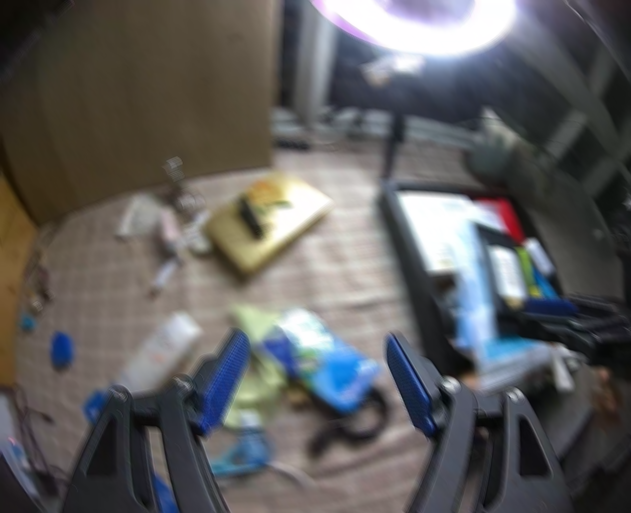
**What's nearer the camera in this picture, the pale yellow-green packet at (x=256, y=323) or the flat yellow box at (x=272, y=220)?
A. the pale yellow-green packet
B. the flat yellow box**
A

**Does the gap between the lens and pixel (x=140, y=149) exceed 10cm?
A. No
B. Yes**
B

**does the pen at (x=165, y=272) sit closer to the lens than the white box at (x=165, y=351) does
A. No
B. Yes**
A

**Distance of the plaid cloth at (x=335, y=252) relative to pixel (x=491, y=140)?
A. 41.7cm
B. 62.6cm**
A

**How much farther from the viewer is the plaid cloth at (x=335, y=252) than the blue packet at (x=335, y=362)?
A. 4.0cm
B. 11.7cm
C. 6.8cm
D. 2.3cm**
C

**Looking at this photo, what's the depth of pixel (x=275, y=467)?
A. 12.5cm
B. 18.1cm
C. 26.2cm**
B

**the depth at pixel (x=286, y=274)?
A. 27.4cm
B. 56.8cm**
A

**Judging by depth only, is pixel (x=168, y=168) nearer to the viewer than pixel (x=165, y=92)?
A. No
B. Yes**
A

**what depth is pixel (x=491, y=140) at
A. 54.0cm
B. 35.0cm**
B

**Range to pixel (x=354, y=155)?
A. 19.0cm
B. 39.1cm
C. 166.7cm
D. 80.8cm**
B

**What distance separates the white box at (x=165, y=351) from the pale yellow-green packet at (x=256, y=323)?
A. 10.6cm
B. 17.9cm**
A

